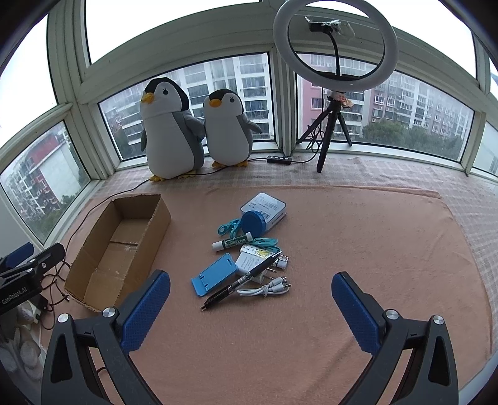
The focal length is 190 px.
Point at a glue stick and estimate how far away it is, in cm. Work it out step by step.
Position in the image: (225, 244)
Edges: (212, 248), (251, 236)
Span in pixels = sqrt((251 - 212)^2 + (248 - 236)^2) = 41 px
Physical span ≈ 7.2 cm
Distance from the camera = focal length * physical span / span in pixels = 190 * 7.2 / 41 = 33.4 cm
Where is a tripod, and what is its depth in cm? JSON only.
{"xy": [332, 111], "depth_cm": 41.2}
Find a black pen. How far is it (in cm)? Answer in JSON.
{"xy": [223, 293], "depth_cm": 25.9}
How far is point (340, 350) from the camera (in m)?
0.193
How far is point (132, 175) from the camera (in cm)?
60.3
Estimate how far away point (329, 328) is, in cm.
21.9
